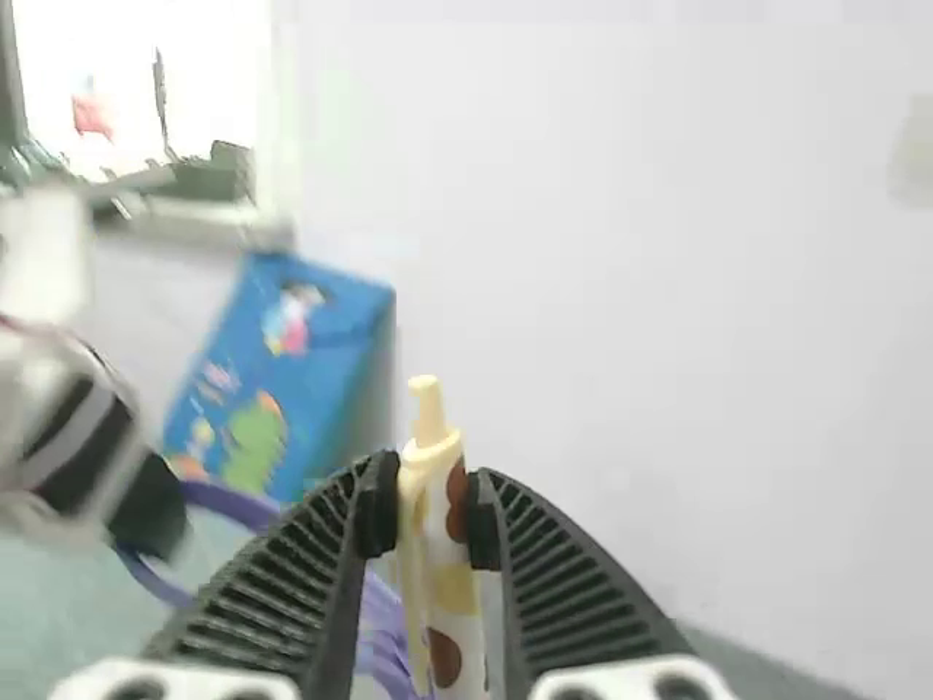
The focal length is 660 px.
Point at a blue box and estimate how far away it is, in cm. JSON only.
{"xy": [286, 394], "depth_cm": 63.1}
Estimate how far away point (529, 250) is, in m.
0.550
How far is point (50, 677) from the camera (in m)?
0.436
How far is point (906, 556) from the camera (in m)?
0.442
